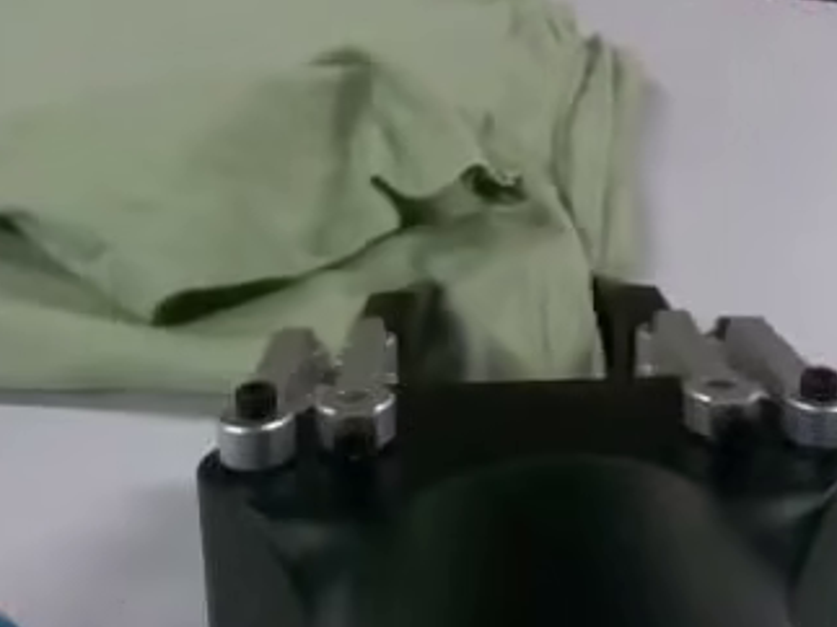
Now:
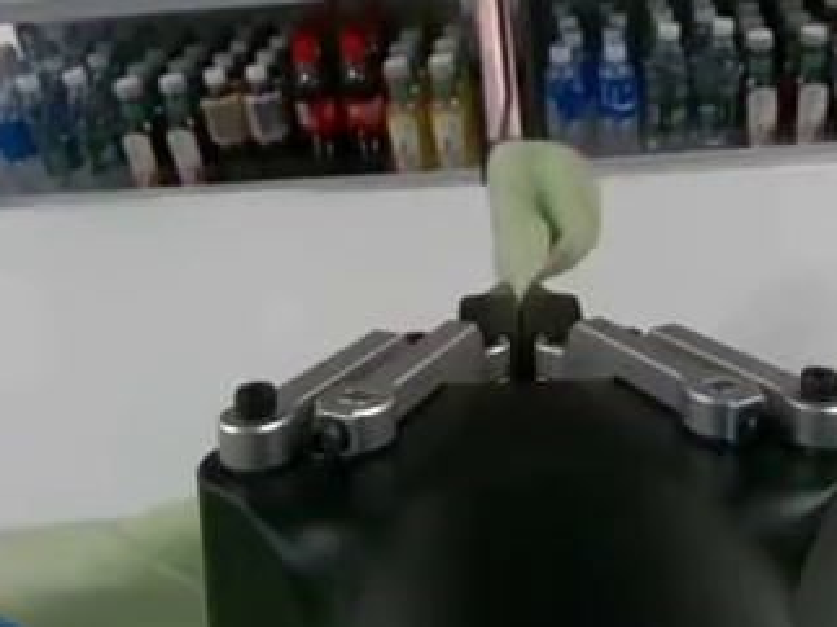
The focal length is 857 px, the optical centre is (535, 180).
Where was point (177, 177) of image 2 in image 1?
hidden
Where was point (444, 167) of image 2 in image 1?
hidden
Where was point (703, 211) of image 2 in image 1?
out of view
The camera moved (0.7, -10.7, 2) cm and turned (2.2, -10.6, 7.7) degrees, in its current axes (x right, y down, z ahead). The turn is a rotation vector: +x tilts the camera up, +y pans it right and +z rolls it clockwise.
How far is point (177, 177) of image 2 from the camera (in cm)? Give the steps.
Match in image 1: hidden, so can't triangulate
Estimated depth ≈ 140.9 cm
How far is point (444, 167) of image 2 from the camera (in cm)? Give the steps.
Match in image 1: hidden, so can't triangulate
Estimated depth ≈ 137.2 cm
